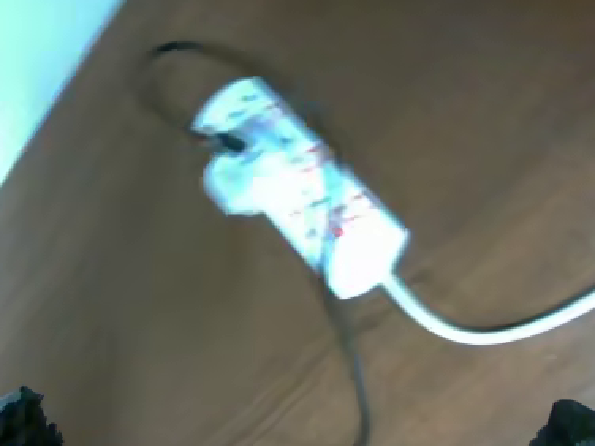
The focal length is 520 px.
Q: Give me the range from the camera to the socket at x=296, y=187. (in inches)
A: 15.8 inches
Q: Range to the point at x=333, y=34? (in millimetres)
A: 432 millimetres
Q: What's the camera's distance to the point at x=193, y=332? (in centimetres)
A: 47.0 centimetres
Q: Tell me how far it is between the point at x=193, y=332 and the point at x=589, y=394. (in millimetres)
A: 318 millimetres
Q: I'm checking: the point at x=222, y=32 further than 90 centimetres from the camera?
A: No
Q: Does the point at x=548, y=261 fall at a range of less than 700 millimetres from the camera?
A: Yes
